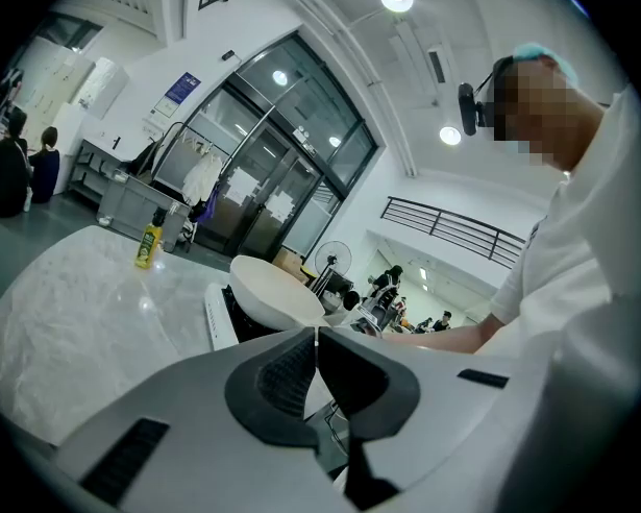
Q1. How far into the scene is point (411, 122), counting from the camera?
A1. approx. 2.81 m

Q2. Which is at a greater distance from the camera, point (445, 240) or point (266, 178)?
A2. point (445, 240)

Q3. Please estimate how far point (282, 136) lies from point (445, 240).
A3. approx. 4.15 m

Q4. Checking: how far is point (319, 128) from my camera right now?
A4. approx. 2.78 m

